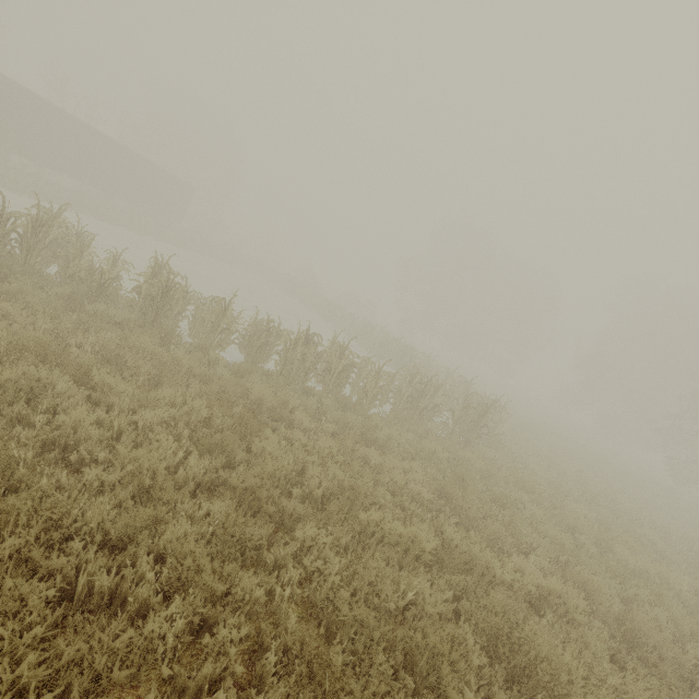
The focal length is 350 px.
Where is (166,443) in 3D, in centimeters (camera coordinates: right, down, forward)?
(-238, 123, 454)

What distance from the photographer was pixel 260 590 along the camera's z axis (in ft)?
10.8

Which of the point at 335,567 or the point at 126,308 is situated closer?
the point at 335,567

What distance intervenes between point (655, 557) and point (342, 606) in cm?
1128

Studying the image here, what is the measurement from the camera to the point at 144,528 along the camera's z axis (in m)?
3.45

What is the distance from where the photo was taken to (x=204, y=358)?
8.07 m

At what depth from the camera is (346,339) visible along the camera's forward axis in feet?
83.8

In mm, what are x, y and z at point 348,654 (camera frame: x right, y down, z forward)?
(-5, 2827, 3236)

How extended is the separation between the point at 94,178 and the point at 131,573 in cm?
3190

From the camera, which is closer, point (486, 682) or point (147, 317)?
point (486, 682)

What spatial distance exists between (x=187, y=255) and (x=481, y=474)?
30844 mm

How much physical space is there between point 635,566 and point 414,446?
5870 millimetres

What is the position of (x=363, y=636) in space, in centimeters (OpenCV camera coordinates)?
(13, 270, 329)

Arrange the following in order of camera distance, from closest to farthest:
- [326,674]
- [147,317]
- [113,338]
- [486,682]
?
[326,674] < [486,682] < [113,338] < [147,317]

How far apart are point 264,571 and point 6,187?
87.1ft

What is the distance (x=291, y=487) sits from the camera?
5.52 metres

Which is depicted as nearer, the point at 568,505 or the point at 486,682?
the point at 486,682

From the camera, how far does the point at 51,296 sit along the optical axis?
7297 millimetres

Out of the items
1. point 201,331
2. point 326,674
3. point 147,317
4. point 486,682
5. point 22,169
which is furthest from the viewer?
point 22,169

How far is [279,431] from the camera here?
21.6 feet
